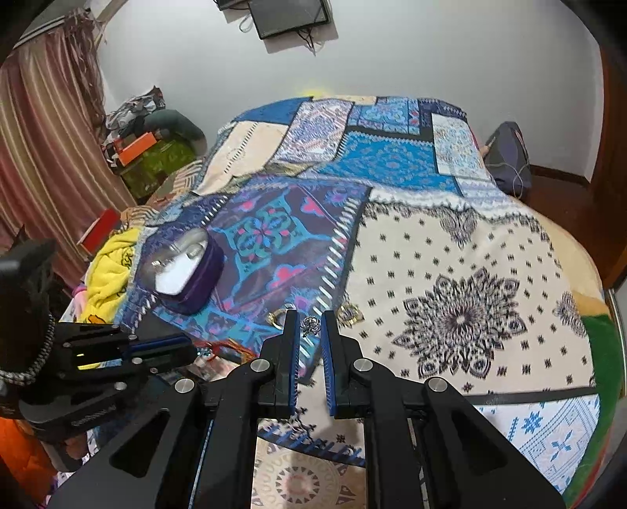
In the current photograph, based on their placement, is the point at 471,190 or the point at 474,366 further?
the point at 471,190

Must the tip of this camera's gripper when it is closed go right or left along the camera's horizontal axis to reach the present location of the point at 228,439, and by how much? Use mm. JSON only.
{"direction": "left", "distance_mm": 21}

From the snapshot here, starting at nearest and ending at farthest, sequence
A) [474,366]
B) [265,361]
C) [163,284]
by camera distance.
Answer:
[265,361] → [474,366] → [163,284]

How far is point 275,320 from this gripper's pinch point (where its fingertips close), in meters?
0.093

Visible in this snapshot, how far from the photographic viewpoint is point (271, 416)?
6.6 cm

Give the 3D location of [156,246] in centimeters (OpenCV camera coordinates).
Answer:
(-22.8, -2.0, 32.0)

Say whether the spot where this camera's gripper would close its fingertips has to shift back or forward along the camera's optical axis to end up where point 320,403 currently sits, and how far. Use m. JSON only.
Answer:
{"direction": "forward", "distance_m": 0.023}

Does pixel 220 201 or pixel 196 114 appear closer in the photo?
pixel 220 201

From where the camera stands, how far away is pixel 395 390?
0.214ft

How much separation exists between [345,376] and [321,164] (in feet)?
1.400

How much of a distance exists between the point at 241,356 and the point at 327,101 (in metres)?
0.748

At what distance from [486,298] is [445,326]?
0.129ft

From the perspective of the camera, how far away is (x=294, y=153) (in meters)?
0.550

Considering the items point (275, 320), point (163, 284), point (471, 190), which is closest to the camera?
point (275, 320)

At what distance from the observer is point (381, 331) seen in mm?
190

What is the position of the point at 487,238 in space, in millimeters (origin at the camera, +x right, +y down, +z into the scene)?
(174, -20, 184)

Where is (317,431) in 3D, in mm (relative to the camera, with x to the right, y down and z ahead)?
(8, 122, 140)

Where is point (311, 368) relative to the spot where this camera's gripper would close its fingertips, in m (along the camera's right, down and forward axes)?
(0.003, 0.048, 0.044)

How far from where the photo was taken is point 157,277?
0.250m

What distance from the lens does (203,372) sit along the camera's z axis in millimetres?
184

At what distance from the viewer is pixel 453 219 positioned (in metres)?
0.224

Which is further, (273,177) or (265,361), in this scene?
(273,177)

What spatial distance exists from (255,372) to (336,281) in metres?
0.159

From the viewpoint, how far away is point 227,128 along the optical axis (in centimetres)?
66.0

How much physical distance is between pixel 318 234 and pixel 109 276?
1.781 feet

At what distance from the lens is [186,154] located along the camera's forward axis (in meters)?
1.558

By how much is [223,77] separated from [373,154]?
52.65 inches
